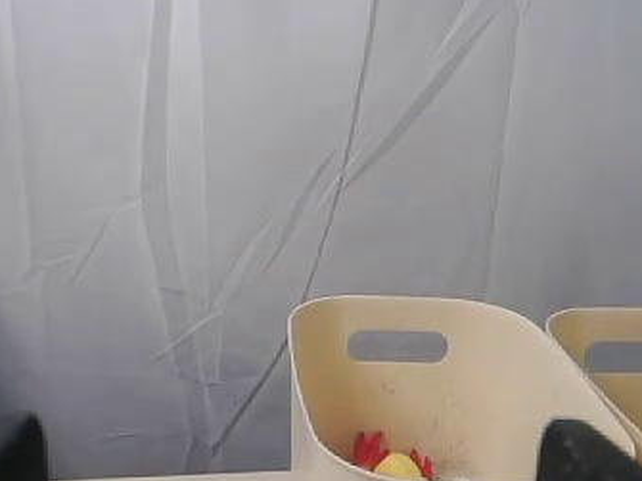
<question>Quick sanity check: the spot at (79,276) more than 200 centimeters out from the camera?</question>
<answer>no</answer>
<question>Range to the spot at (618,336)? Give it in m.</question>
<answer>0.719 meters</answer>
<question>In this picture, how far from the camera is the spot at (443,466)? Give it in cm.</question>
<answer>73.3 centimeters</answer>
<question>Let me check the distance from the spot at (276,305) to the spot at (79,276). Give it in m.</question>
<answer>0.177 meters</answer>
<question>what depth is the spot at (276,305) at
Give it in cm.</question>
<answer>85.2 centimeters</answer>
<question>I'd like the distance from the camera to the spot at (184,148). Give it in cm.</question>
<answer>78.7 centimeters</answer>
